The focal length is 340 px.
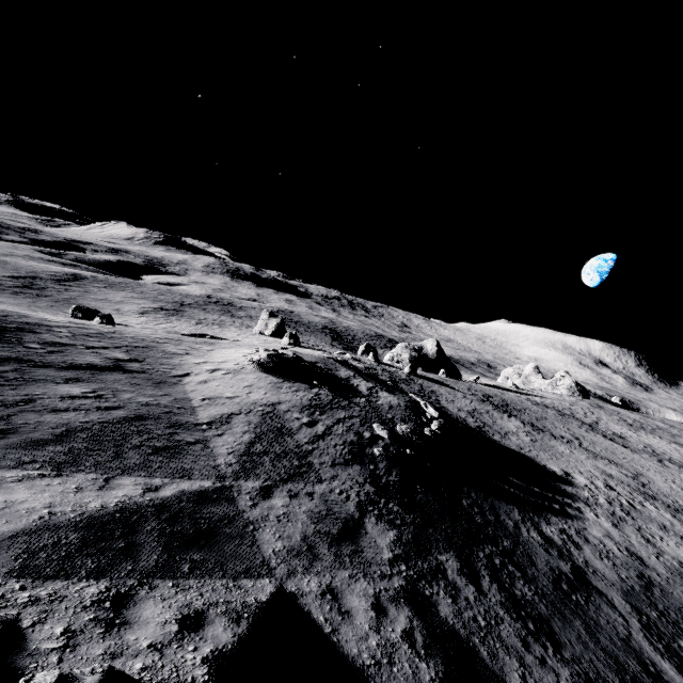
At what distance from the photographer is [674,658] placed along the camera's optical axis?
10016 mm

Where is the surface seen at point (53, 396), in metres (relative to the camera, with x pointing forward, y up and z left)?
(10.99, -1.77, 9.26)

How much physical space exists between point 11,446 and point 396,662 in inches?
374

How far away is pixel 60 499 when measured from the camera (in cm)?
659

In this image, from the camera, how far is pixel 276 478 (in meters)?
11.5

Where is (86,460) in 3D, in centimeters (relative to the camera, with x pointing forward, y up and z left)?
(864, -301, 644)

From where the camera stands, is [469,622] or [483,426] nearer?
[469,622]

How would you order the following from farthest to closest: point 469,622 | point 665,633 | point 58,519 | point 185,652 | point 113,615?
point 665,633 → point 469,622 → point 58,519 → point 113,615 → point 185,652

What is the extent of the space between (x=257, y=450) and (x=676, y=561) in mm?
20530

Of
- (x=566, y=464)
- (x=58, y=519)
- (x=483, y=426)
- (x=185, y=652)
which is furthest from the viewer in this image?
(x=483, y=426)

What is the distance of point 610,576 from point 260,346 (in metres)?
29.0

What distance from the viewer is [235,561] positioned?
711cm

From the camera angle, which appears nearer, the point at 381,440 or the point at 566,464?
the point at 381,440

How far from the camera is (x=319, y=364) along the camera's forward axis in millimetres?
27266

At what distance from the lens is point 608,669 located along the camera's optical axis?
8484 mm

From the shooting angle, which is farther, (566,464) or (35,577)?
(566,464)

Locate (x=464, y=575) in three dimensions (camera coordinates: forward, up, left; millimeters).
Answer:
(10195, -6993, -3680)

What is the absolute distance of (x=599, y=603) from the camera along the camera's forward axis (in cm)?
1145

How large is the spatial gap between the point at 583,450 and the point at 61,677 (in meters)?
39.5

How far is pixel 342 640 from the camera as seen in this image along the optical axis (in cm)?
619

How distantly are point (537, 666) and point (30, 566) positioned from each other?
1015 cm

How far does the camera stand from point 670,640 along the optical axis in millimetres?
10781

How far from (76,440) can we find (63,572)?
17.0ft
